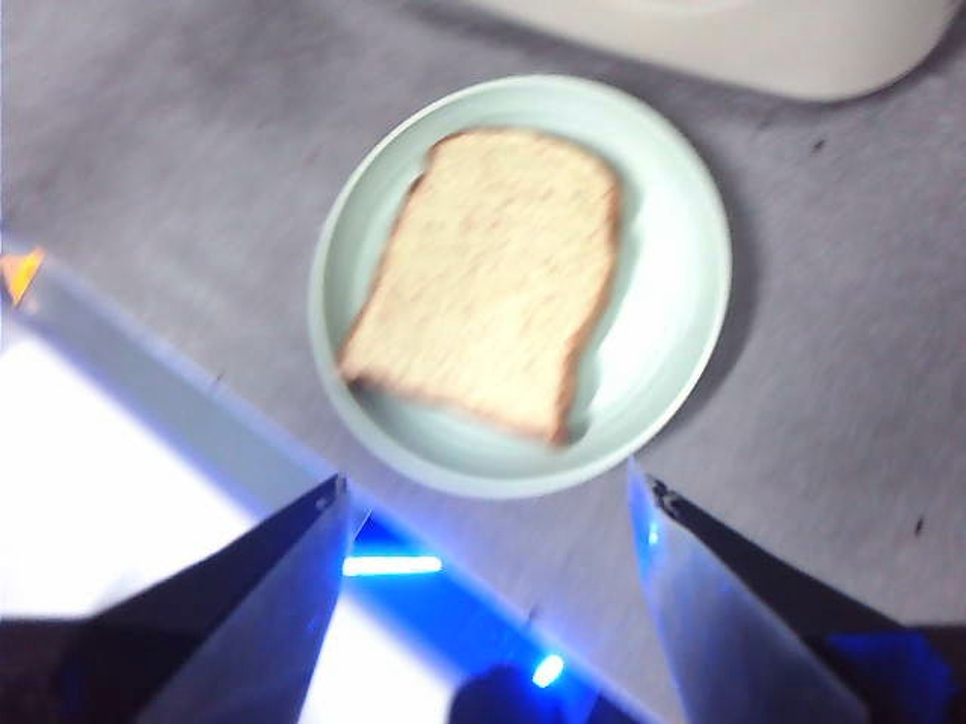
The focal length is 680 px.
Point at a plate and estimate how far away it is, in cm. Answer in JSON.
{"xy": [679, 288], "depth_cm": 30.2}
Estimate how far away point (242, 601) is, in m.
0.068
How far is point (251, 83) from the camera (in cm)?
41.4
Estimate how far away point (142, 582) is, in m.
0.382
